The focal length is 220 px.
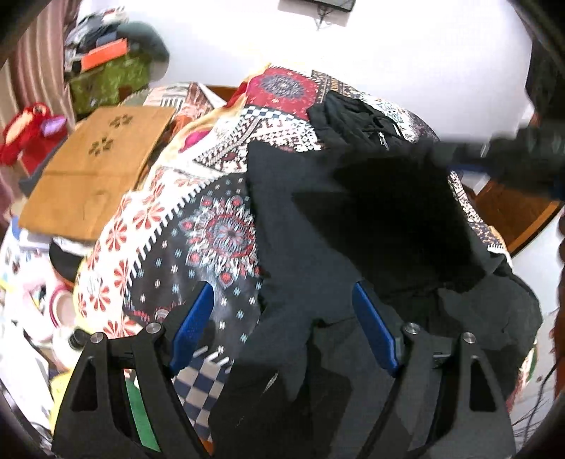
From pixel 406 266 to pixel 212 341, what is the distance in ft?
0.691

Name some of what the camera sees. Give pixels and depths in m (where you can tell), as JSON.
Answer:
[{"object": "patterned quilt", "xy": [218, 226], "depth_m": 0.207}, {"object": "wooden board", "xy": [95, 170]}]

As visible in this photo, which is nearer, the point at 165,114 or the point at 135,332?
the point at 135,332

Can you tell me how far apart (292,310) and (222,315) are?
5.9 cm

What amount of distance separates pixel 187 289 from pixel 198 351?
5.2cm

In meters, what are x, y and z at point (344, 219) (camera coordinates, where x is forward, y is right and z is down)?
(0.238, 0.068, -0.010)

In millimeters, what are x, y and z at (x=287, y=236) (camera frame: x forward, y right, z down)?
(210, 4, 8)

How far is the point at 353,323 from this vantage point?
0.169 metres

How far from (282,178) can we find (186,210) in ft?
0.387

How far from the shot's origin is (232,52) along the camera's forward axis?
3.145 ft

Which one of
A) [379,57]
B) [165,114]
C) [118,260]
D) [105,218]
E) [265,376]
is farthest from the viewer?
[379,57]

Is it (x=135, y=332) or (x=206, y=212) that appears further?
(x=206, y=212)

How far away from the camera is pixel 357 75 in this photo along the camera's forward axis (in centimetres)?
104.0

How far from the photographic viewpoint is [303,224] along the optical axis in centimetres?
22.5

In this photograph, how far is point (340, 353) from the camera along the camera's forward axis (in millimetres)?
152

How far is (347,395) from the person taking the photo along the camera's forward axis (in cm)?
12.8

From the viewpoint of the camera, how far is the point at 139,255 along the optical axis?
16.7 centimetres

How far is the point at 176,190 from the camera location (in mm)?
219
